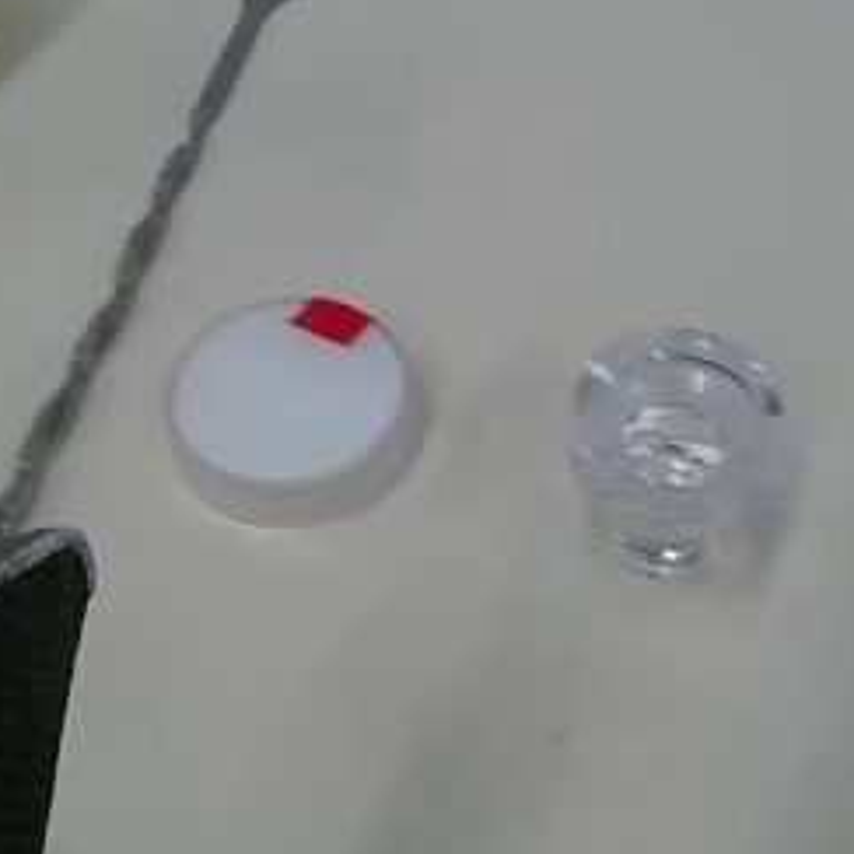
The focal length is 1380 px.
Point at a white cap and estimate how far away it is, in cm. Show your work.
Position in the image: (295, 400)
Opposite edges: (177, 442), (415, 383)
Size in the image = √((415 - 177)² + (442 - 383)²) = 245 px
Physical size ≈ 3.7 cm
Depth = focal length · physical size / size in the image = 1380 · 3.7 / 245 = 20.8 cm
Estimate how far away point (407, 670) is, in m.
0.193
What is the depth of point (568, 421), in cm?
21.8
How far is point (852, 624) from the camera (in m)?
0.192
